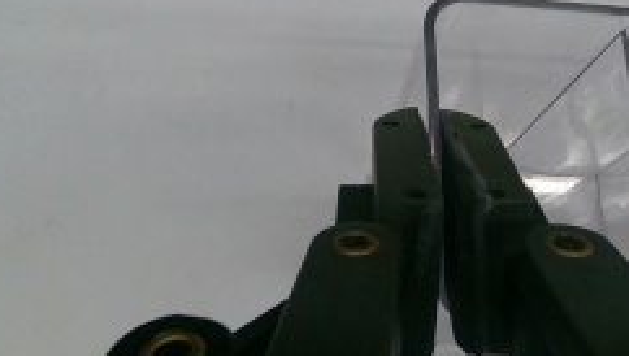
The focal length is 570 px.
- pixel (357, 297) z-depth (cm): 6.8
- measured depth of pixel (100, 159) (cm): 20.2
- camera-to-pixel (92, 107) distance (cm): 20.7
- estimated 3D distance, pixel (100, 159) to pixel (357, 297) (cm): 15.7
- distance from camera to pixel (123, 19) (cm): 21.7
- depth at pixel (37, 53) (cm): 21.3
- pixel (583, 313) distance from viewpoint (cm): 6.2
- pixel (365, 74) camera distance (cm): 21.2
